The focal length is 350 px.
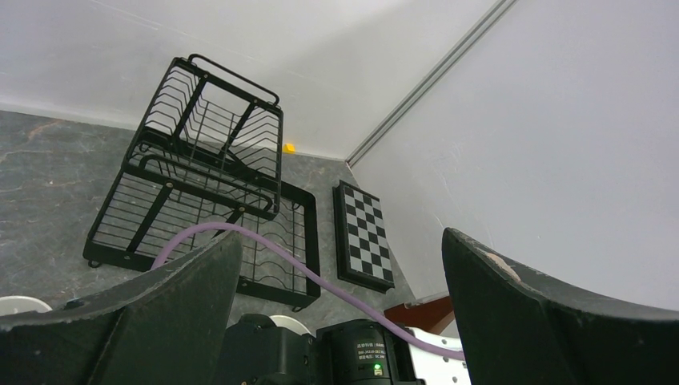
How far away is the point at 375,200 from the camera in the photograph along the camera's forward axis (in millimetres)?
1093

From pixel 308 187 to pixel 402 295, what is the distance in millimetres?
401

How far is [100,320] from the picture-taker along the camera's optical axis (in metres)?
0.064

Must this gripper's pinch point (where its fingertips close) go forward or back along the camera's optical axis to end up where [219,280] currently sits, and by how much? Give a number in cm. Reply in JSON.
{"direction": "back", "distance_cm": 2.7}

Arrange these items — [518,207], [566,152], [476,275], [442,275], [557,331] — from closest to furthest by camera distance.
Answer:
[557,331]
[476,275]
[566,152]
[518,207]
[442,275]

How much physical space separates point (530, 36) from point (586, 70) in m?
0.163

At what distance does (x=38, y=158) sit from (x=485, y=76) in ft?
3.255

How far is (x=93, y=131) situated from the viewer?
0.675 metres

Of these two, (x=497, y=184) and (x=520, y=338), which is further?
(x=497, y=184)

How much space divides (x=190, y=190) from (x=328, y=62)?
1.745 feet

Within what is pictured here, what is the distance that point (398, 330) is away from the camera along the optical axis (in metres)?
0.318

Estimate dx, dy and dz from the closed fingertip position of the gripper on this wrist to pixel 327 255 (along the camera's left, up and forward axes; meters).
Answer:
(0.041, -0.137, 0.724)

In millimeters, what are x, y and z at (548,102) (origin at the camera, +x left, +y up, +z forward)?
(-481, 215, 810)

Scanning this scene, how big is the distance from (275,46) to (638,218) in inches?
32.57

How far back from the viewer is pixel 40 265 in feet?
1.632

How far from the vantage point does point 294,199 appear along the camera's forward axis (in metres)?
0.870

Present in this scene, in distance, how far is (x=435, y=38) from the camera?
0.917 m

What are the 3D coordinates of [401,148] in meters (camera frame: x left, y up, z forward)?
(-0.179, 0.142, 1.099)

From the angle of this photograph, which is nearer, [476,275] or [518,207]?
[476,275]

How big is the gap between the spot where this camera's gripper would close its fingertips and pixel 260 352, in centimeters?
15.5

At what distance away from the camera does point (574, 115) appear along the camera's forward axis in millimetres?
771

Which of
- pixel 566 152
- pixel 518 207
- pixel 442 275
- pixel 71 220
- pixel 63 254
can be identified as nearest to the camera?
pixel 63 254

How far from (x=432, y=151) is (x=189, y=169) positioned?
0.683m

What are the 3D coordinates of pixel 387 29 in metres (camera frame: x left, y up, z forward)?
(-0.104, 0.396, 0.832)

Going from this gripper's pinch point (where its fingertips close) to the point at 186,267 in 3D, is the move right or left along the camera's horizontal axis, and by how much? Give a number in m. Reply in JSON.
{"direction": "left", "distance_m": 0.044}

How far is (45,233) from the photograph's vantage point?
52.4 cm

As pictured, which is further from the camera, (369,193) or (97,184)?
(369,193)
